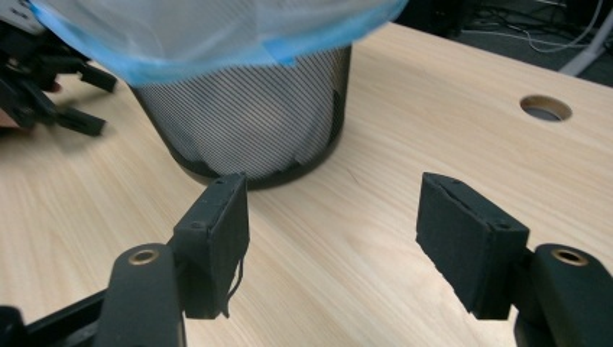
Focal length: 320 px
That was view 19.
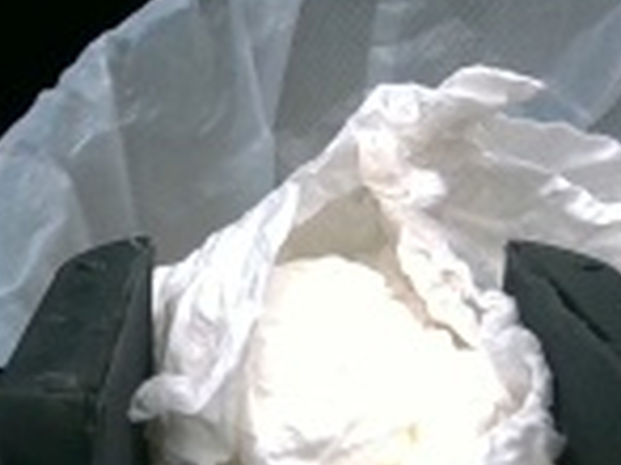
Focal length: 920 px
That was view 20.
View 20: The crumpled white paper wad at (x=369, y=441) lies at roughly 87 mm from the camera.
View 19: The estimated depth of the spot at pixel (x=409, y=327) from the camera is 201 mm.
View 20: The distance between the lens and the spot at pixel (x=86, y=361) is 76 mm.
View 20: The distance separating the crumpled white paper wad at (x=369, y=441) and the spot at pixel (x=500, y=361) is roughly 16 mm.
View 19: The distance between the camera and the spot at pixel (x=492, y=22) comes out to 1874 mm.
